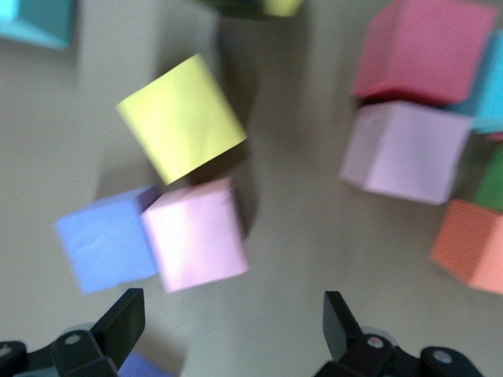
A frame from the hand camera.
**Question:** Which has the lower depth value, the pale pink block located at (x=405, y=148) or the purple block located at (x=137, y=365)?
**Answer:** The pale pink block.

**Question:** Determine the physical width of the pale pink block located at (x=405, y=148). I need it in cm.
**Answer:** About 8.0 centimetres.

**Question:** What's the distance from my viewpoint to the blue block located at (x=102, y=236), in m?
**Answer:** About 0.214 metres.

